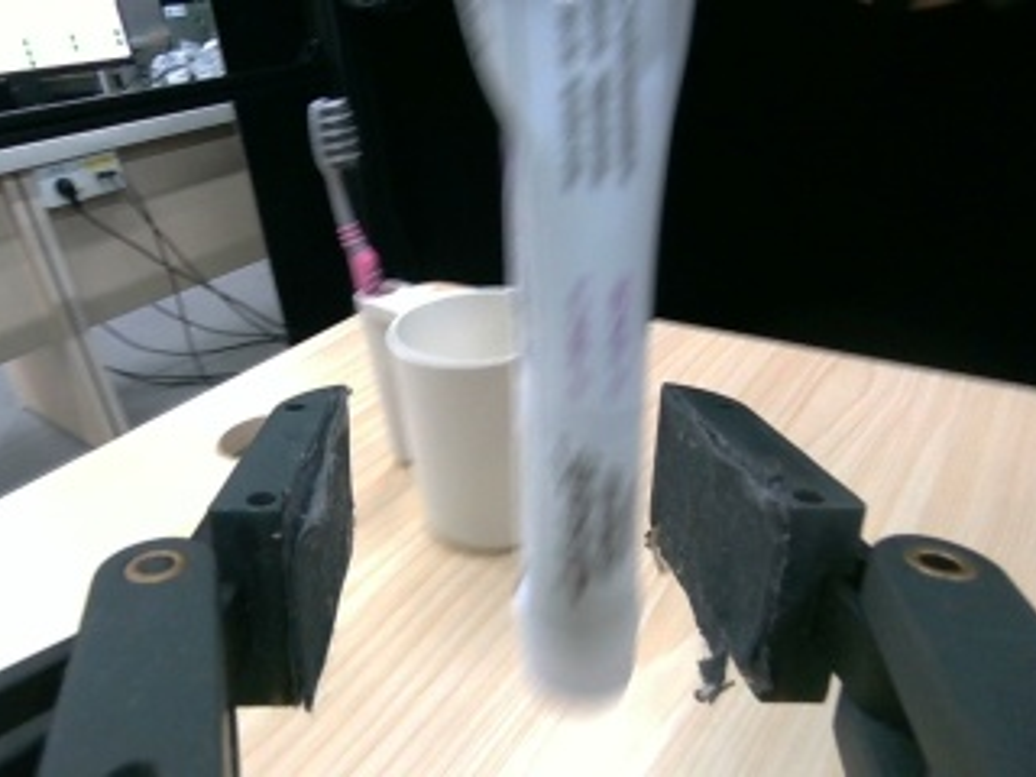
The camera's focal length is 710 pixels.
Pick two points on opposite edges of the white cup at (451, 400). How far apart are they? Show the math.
True size ≈ 11.5 cm
Edge pixels: (451, 292), (451, 545)
Apparent size = 545 - 292 = 253 px
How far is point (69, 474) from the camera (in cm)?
41.6
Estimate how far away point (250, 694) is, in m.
0.077
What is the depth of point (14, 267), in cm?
140.4
